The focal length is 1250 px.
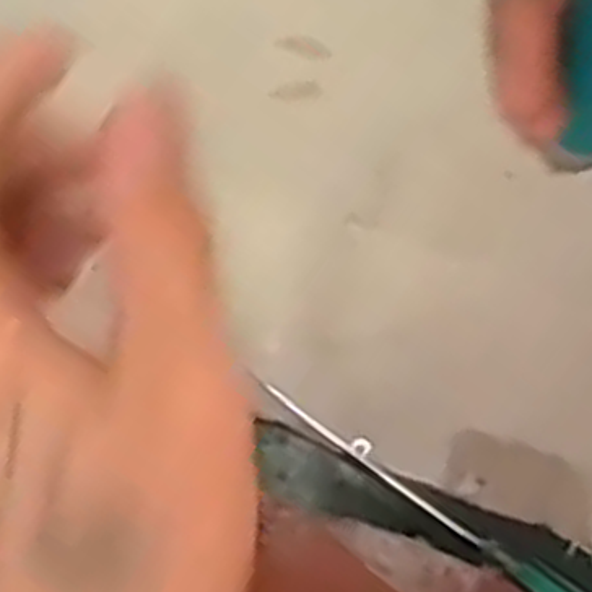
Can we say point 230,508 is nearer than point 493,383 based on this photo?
Yes

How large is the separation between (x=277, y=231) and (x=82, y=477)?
242 millimetres

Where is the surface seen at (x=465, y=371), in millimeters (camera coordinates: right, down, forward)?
(59, 26, 442)

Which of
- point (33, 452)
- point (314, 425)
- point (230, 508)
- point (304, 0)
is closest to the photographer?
point (33, 452)

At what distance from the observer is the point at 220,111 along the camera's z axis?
469 mm

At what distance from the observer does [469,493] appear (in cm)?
43.0

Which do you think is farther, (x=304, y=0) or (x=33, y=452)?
(x=304, y=0)

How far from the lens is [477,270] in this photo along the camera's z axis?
1.475 feet

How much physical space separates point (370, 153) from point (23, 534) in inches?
10.79

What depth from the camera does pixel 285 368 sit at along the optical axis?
43.7 centimetres

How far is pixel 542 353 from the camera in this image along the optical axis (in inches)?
17.47

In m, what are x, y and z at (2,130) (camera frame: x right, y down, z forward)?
(-0.056, -0.032, 0.237)

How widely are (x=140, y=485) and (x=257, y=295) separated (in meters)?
0.221

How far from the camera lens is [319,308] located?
0.444 meters

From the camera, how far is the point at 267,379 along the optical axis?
0.433 m

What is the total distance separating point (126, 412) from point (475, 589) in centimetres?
19.2

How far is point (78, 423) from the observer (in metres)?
0.220

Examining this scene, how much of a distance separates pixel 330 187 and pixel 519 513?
13.1 cm

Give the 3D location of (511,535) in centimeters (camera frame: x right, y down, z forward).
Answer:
(7.2, 8.0, 42.6)

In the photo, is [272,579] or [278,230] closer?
[272,579]

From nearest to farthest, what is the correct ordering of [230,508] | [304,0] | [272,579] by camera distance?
[230,508]
[272,579]
[304,0]

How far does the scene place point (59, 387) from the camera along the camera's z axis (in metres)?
0.221

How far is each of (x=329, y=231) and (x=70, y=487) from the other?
9.74 inches
